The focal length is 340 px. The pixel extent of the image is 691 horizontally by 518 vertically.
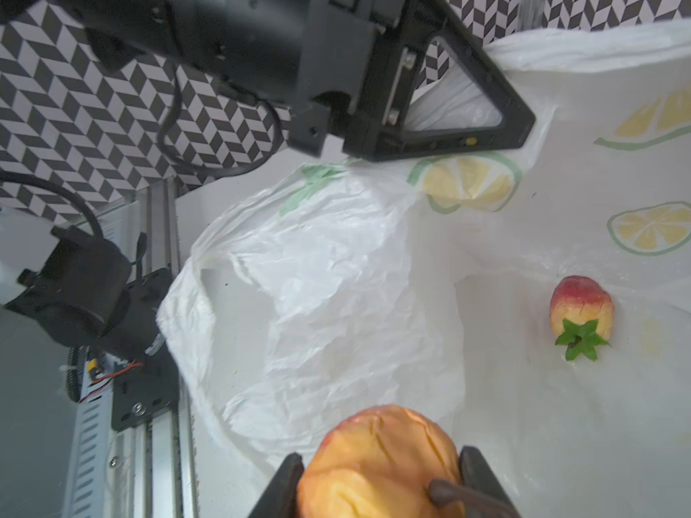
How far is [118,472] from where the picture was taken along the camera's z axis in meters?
0.33

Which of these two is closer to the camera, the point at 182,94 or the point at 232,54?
the point at 232,54

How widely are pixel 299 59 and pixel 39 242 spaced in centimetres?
29.6

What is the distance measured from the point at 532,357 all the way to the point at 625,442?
8.5 centimetres

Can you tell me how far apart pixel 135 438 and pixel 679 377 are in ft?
1.65

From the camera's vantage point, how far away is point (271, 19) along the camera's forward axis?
0.13 metres

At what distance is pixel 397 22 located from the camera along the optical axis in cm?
13.2

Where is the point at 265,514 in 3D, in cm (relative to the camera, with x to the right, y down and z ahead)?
(-1.6, 4.9, 6.8)

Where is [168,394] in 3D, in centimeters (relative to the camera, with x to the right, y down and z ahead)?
(-18.4, 13.3, 35.3)

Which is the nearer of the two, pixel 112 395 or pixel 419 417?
pixel 419 417

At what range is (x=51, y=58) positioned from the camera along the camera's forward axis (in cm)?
44.8

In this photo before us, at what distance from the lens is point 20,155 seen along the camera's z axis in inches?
19.95

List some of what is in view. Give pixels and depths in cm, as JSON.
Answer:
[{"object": "apple", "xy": [375, 486], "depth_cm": 6.9}]

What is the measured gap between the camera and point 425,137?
0.15 m

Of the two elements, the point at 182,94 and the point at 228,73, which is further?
the point at 182,94

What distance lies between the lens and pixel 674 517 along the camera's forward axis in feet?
0.76

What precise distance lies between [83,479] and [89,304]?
165 mm

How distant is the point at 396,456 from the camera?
7.7 cm
